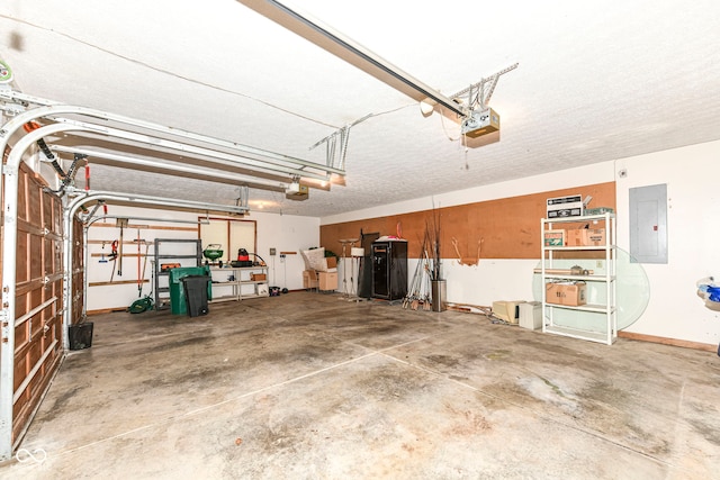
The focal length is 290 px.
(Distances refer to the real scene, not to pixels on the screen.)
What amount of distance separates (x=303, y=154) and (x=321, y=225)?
261 inches

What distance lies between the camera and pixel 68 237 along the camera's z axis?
3.60 metres

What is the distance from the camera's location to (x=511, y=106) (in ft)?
8.99

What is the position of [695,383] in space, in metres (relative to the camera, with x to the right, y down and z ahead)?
(3.14, 1.35, 2.73)

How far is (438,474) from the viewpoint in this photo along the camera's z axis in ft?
5.30

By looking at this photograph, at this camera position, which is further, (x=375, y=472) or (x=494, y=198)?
(x=494, y=198)

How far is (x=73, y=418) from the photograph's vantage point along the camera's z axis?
87.0 inches

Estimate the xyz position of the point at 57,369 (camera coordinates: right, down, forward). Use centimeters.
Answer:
(-326, 139, 315)

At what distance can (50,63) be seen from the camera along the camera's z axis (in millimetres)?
2072

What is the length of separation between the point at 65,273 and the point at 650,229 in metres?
7.69

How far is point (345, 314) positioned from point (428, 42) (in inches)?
201

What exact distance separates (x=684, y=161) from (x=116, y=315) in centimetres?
1011

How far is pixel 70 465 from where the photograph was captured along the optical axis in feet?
5.62

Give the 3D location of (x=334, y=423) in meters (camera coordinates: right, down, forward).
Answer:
(-0.18, 1.33, 2.12)

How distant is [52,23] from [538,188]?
6.11 metres

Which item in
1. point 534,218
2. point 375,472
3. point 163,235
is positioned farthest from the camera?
point 163,235

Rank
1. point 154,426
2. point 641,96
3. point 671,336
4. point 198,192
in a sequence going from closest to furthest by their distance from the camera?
point 154,426, point 641,96, point 671,336, point 198,192

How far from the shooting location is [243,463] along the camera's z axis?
5.63 ft

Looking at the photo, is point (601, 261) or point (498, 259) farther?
point (498, 259)

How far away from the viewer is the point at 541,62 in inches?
82.7

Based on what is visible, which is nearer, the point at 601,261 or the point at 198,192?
the point at 601,261

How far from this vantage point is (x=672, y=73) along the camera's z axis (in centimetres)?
223

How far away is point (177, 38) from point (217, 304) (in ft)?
22.5
